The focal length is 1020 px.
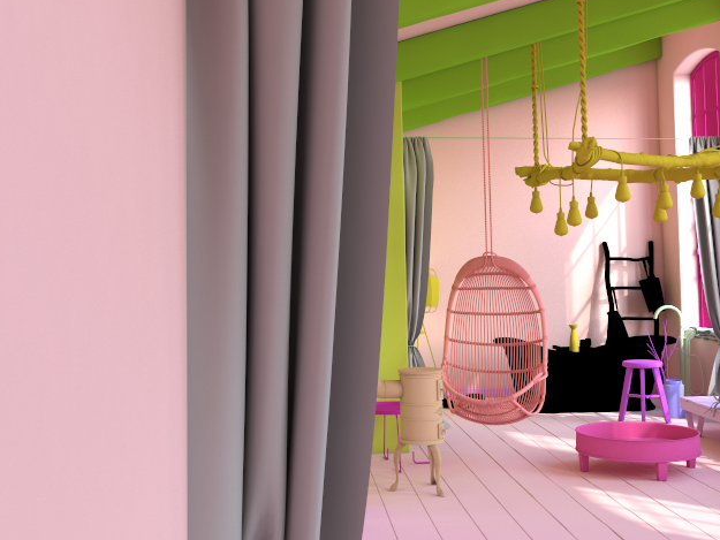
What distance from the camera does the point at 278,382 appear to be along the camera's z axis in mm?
1697

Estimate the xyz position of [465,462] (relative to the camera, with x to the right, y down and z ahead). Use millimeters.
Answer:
(818, 1495, 8128)

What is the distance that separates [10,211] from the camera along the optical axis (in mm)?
600

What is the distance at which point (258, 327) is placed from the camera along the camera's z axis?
1.70 meters

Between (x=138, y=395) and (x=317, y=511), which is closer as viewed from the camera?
(x=138, y=395)

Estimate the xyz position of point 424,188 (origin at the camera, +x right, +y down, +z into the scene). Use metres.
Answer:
(0.62, -0.79, 9.86)

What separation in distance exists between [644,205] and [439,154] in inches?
95.5

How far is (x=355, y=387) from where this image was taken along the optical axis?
178cm

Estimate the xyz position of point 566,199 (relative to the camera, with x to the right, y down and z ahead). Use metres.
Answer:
(2.36, -0.81, 11.93)

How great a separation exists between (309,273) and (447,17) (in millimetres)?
5809

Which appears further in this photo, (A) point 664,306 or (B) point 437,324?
(B) point 437,324

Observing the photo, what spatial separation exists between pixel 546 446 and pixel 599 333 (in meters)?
3.46

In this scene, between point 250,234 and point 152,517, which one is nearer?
point 152,517

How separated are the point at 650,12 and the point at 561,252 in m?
3.16

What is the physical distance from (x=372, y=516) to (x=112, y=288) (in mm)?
5689

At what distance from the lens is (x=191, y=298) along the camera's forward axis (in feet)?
5.47

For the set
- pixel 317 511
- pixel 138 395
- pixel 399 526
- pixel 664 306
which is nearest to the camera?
pixel 138 395

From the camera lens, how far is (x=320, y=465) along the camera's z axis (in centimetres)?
169

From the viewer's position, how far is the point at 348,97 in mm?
1815

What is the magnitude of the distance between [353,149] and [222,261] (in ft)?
1.05

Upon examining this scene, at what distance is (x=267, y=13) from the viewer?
170 cm

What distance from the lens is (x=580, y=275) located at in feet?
39.2

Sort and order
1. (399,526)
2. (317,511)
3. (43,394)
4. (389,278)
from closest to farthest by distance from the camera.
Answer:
1. (43,394)
2. (317,511)
3. (399,526)
4. (389,278)
